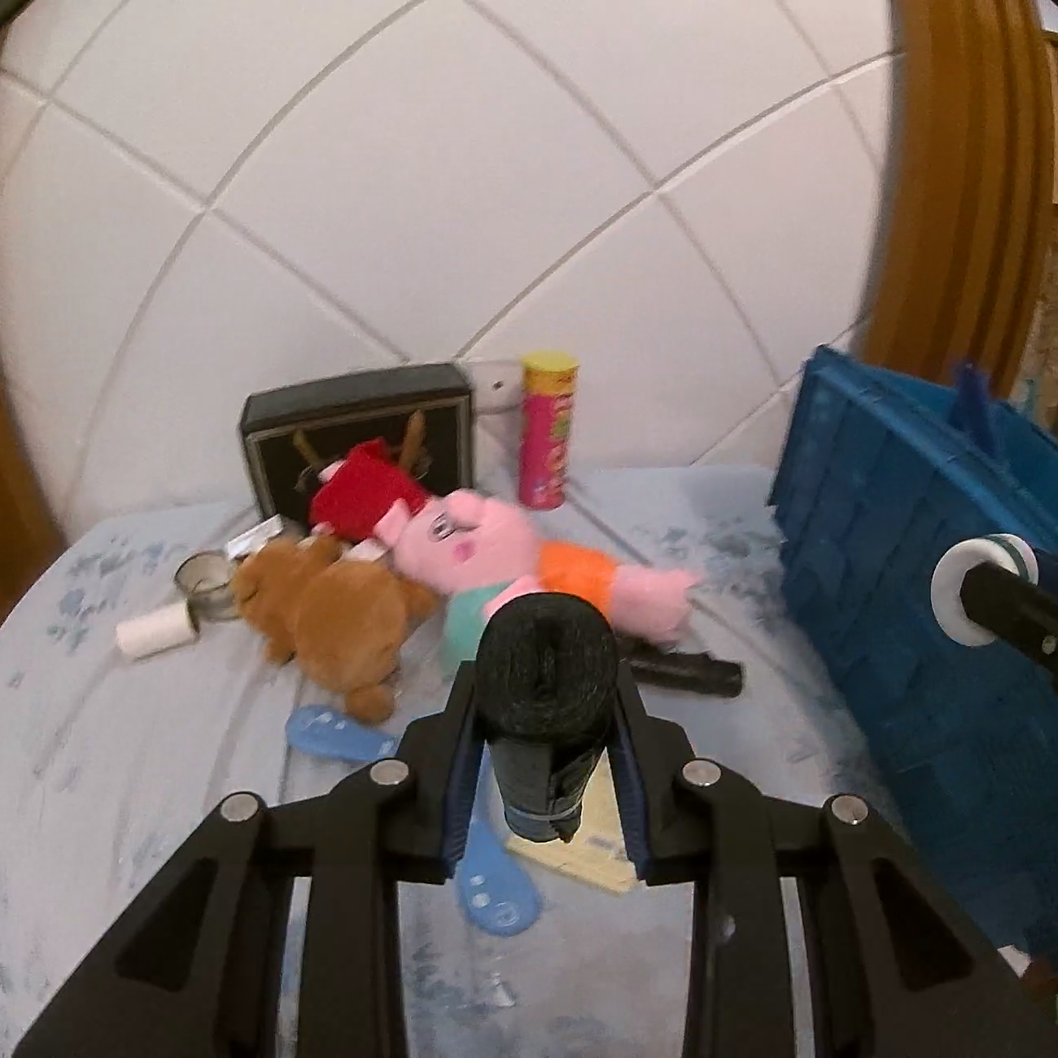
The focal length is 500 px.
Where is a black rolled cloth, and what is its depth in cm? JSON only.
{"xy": [544, 674], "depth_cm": 10.3}
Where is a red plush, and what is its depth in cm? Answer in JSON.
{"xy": [362, 488], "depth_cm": 50.0}
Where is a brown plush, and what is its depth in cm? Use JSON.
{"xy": [331, 605], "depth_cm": 40.4}
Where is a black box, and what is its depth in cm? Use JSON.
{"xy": [359, 432], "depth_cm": 53.0}
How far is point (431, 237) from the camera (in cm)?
53.7
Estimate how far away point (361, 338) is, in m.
0.599
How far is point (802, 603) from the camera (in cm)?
50.4
